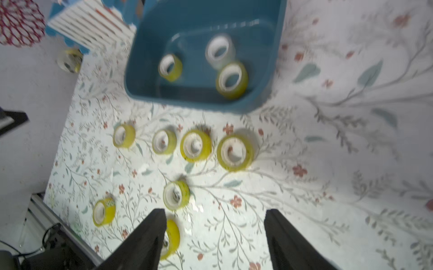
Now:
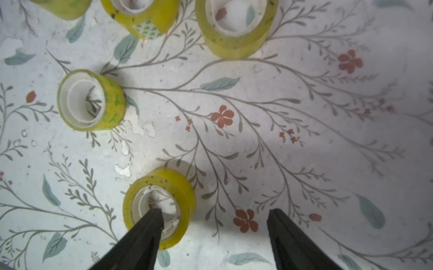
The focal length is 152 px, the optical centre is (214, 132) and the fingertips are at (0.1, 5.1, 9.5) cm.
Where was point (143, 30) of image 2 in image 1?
[197, 161]
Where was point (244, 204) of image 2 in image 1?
[253, 258]
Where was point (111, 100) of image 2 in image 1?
[184, 194]
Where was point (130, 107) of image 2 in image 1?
[191, 195]
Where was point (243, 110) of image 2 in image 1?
[246, 198]
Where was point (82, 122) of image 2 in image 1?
[172, 205]
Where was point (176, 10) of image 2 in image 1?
[210, 149]
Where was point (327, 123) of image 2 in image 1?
[294, 207]
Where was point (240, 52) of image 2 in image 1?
[238, 171]
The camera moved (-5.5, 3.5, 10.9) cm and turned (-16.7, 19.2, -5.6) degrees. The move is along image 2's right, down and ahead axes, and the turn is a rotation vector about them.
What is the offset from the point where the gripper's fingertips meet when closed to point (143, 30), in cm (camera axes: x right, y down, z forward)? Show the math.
In image 1: (197, 161)
Lens distortion: small, but non-square pixels can throw off triangulation
Depth ≈ 10.3 cm
Right of the camera ≈ -4.8 cm
Down from the camera ≈ -6.5 cm
From the fingertips = (right, down, depth) - fingertips = (-4.8, -6.5, 10.3) - (0.1, 5.1, 9.5) = (-4.9, -11.6, 0.8) cm
Between the fingers? no
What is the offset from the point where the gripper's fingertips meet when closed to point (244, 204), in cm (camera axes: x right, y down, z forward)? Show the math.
In image 1: (253, 258)
Lens distortion: small
Without the rotation = (253, 258) rotated by (16.7, -19.2, 5.6) degrees = (191, 195)
Parallax in x = 191 - 244 = -53 px
Pixels from centre = 191 - 214 = -23 px
Depth = (focal length · move right - pixels from centre · move ahead) / parallax = (152 · (-5.5) - (-23) · 10.9) / (-53) = (-836 - (-250.7)) / (-53) = -585.3 / (-53) = 11.0 cm
Right of the camera ≈ 2.2 cm
Down from the camera ≈ 4.9 cm
From the fingertips = (right, down, depth) - fingertips = (2.2, 4.9, 11.0) - (0.1, 5.1, 9.5) = (2.1, -0.2, 1.5) cm
Between the fingers? maybe
